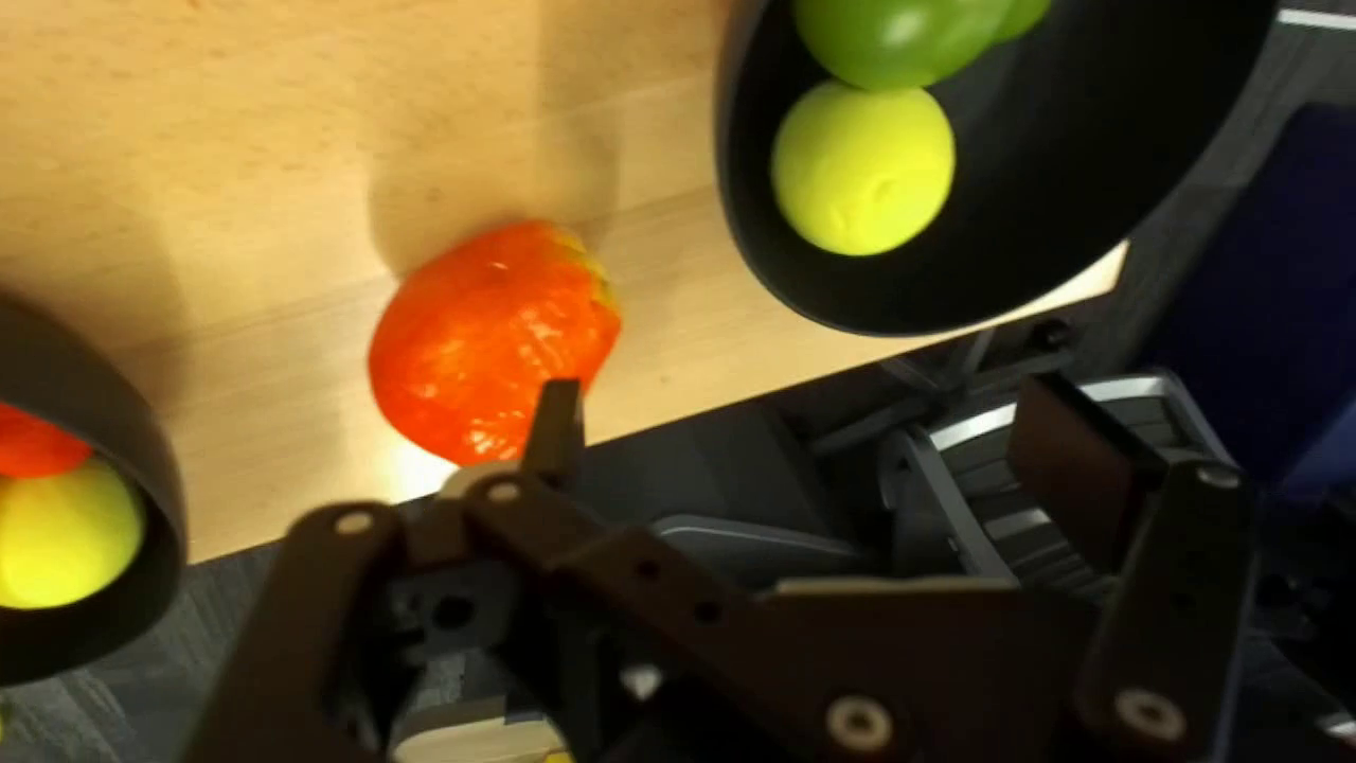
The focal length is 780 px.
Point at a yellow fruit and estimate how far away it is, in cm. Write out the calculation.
Position in the image: (863, 149)
Opposite edges: (773, 162), (951, 178)
Span in the image = sqrt((951 - 773)^2 + (178 - 162)^2) = 179 px
Physical span ≈ 5.7 cm
Depth = focal length * physical span / span in the image = 780 * 5.7 / 179 = 24.8 cm
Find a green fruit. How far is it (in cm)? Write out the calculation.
Position in the image: (892, 43)
Opposite edges: (805, 45), (989, 45)
Span in the image = 989 - 805 = 184 px
Physical span ≈ 5.2 cm
Depth = focal length * physical span / span in the image = 780 * 5.2 / 184 = 22.0 cm
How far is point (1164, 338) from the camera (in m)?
1.79
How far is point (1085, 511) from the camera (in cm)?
13.4
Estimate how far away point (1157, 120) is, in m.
0.28
